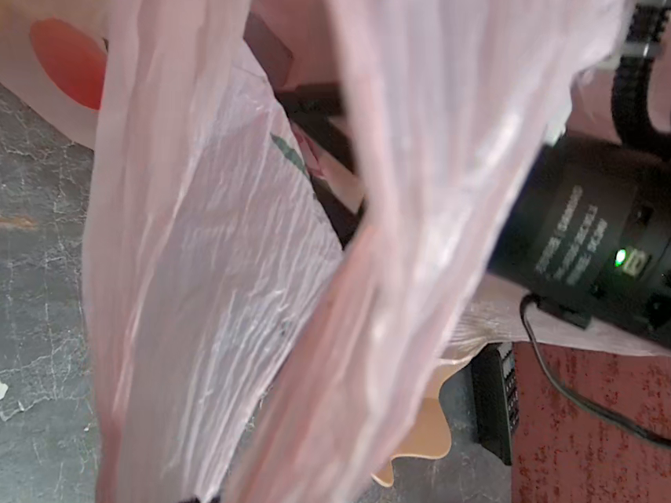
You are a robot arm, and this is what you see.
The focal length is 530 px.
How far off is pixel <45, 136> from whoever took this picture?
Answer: About 24.4 cm
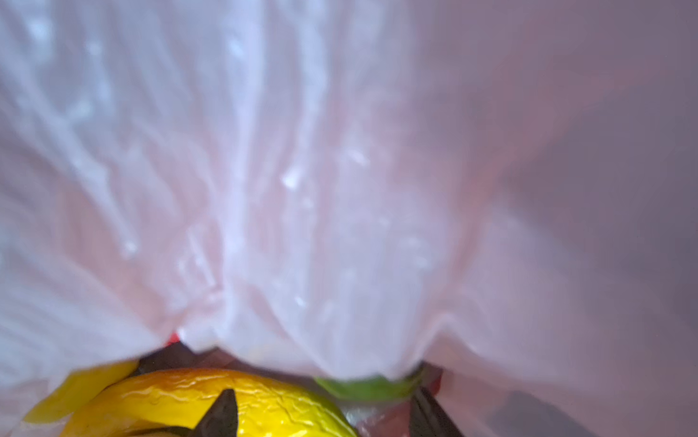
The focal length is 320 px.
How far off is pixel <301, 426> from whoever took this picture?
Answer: About 13.6 cm
